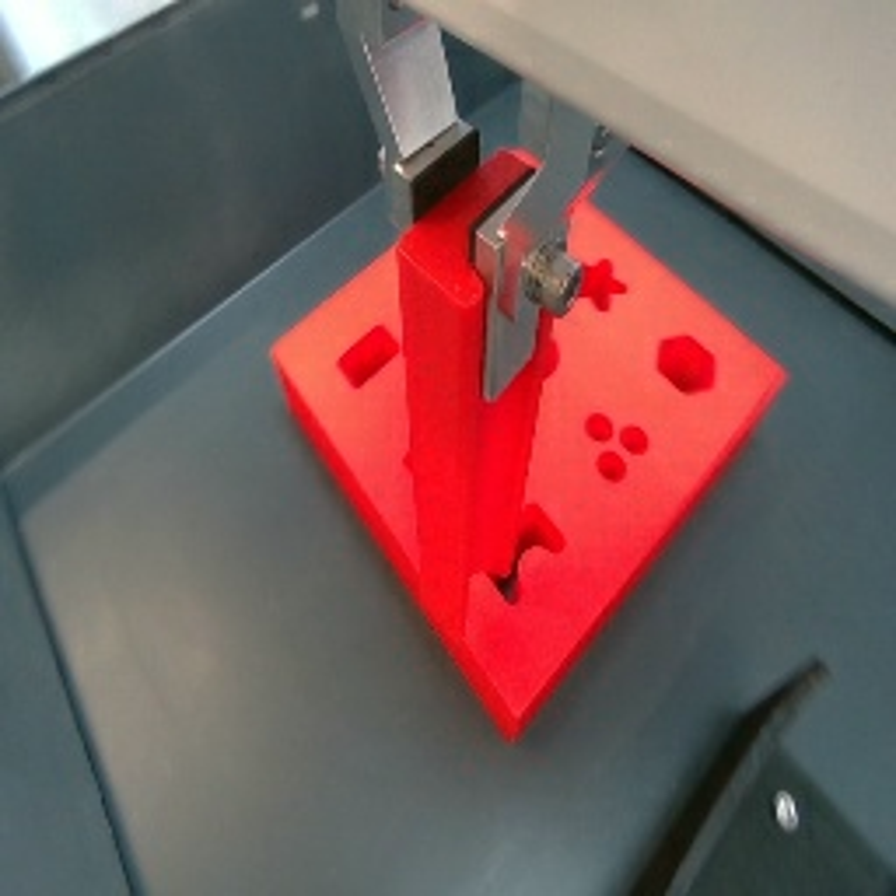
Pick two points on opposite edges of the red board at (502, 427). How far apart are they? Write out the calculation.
Physical size ≈ 22.8 cm
Opposite edges: (344, 289), (650, 556)
Size in pixels = √((650 − 344)² + (556 − 289)²) = 406 px
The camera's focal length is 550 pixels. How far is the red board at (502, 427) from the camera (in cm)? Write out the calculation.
Distance = focal length × physical size / size in pixels = 550 × 22.8 / 406 = 30.9 cm
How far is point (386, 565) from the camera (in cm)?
33.9
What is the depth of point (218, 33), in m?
0.363
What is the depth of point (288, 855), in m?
0.275
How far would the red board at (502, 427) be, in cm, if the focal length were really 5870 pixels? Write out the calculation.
Distance = focal length × physical size / size in pixels = 5870 × 22.8 / 406 = 329.6 cm
